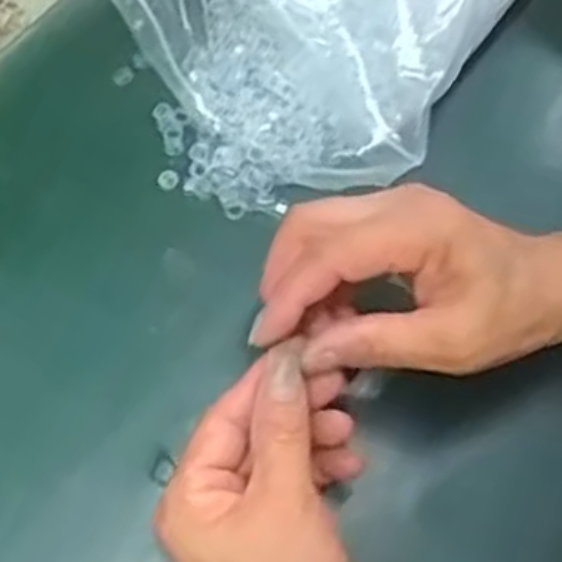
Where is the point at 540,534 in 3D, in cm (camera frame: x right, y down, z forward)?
(10.8, 10.6, 42.8)

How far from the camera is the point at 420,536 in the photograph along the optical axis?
0.433 m

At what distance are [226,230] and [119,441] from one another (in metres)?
0.109

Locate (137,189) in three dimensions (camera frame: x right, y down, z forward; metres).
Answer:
(-0.070, -0.045, 0.463)

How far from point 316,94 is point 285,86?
1.8 cm

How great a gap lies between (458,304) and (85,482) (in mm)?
176

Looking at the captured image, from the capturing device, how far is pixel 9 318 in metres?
0.439

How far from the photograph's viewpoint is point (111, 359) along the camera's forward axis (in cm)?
44.1

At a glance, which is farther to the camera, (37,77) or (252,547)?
(37,77)

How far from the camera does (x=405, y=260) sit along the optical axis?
14.19 inches

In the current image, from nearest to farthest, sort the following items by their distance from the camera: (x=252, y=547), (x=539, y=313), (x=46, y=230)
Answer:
(x=252, y=547)
(x=539, y=313)
(x=46, y=230)

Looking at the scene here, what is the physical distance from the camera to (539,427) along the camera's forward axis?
42.5 cm

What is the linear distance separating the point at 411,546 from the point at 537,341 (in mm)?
114

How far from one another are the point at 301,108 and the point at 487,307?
0.500 ft

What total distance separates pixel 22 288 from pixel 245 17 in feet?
0.583

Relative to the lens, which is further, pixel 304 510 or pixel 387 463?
pixel 387 463

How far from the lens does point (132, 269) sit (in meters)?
0.456

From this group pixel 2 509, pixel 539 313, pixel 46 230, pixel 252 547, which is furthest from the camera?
pixel 46 230

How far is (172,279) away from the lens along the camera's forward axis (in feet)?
1.493

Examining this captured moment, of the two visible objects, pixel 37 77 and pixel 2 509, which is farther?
pixel 37 77

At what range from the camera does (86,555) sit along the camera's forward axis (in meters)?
0.405

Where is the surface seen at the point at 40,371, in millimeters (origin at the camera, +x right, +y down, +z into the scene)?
(-108, 41, 433)

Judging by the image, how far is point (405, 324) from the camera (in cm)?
36.8
